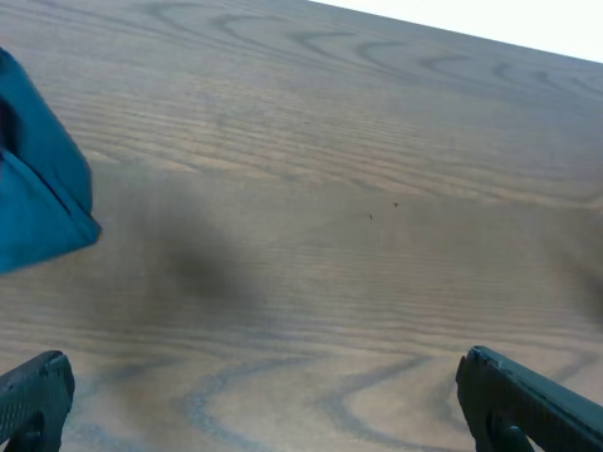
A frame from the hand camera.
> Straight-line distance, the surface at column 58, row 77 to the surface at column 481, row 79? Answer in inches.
~22.9 in
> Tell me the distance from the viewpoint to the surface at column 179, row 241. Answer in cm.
~35.4 cm
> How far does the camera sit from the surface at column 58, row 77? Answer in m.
~0.401 m
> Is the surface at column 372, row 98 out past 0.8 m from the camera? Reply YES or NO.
NO
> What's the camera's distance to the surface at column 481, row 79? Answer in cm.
~64.2 cm
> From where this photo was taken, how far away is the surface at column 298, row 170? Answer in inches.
~17.3 in
